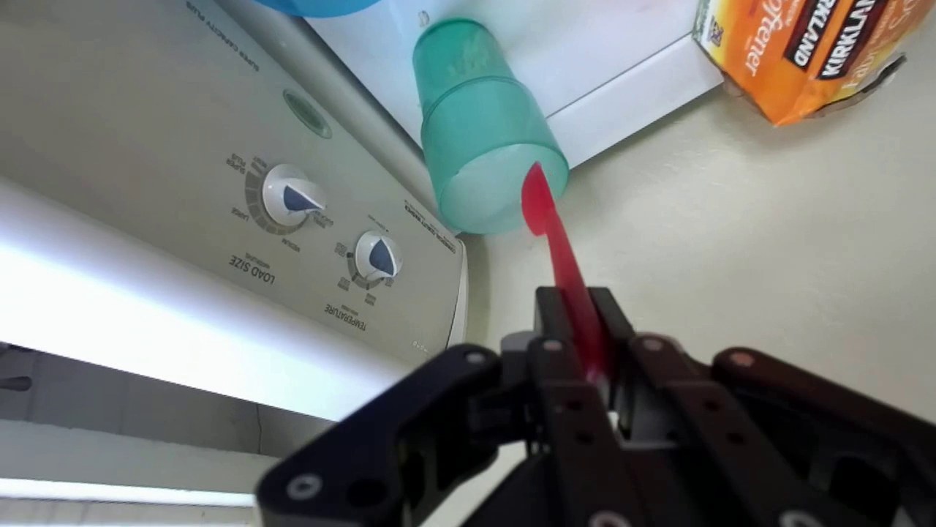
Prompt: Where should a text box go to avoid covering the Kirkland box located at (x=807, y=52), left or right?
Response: left

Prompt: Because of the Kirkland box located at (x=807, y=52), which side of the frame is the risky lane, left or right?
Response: right

